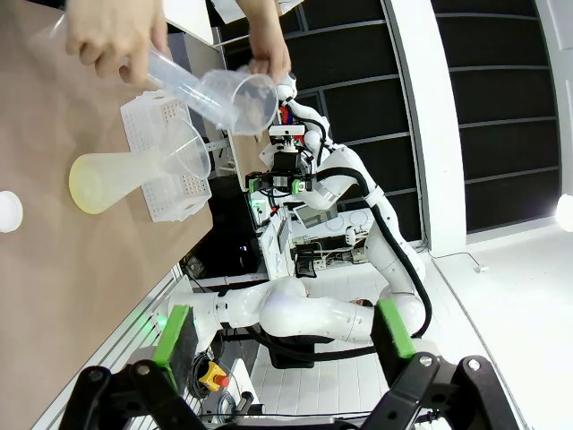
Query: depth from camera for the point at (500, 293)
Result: 131.7 inches
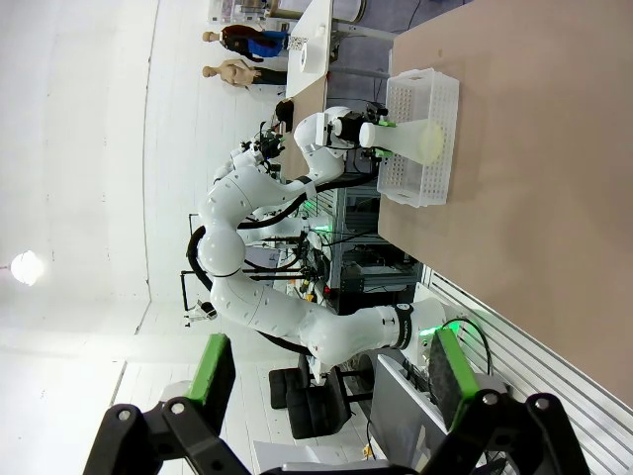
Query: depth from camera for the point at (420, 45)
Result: 30.4 inches
